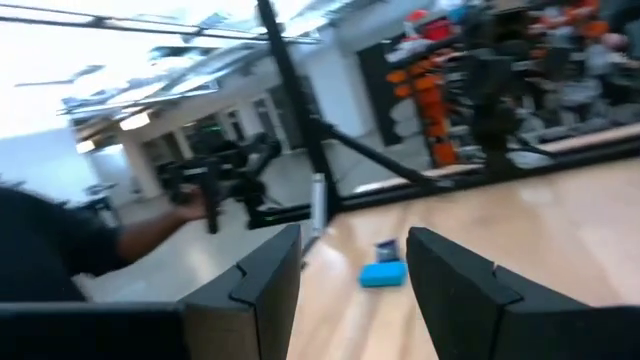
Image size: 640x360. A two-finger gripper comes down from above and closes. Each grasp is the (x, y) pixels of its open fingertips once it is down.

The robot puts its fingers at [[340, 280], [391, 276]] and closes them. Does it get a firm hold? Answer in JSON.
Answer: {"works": false, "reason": "finger_hits_object"}

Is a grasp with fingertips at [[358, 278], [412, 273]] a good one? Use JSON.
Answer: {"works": true}

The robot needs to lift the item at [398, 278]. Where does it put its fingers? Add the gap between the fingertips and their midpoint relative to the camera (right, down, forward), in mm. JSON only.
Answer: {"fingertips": [[356, 281], [412, 275]], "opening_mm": 80, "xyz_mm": [86, 133, 443]}

